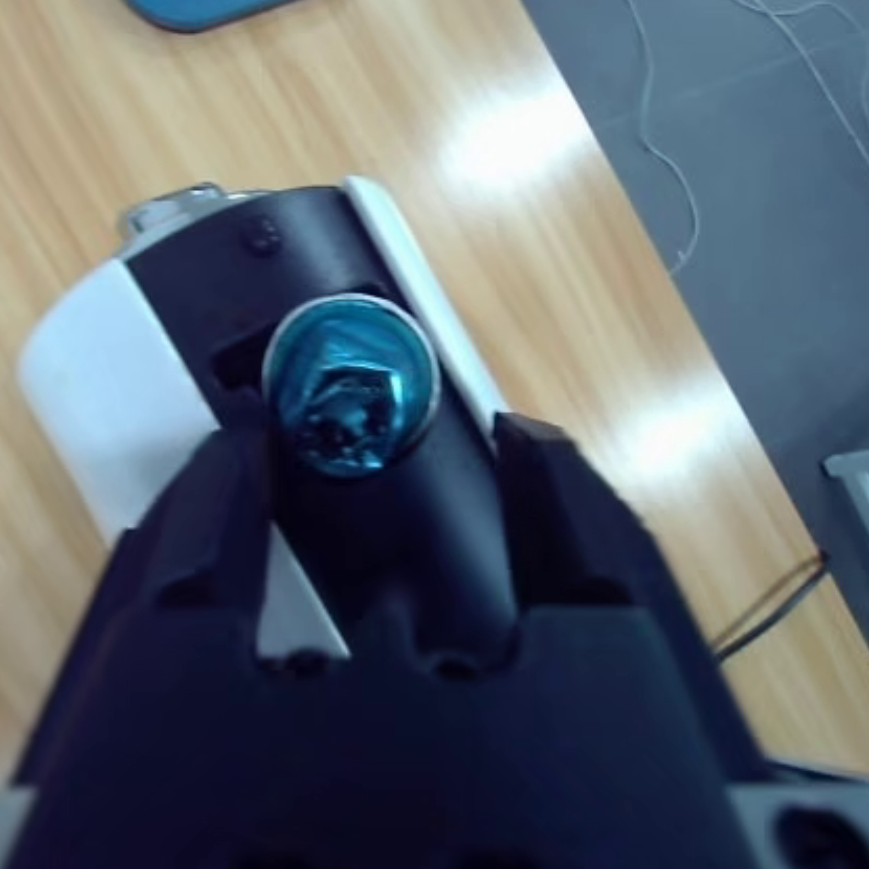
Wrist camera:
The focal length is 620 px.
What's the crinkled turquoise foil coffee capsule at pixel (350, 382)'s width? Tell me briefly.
The estimated width of the crinkled turquoise foil coffee capsule at pixel (350, 382) is 34 mm.
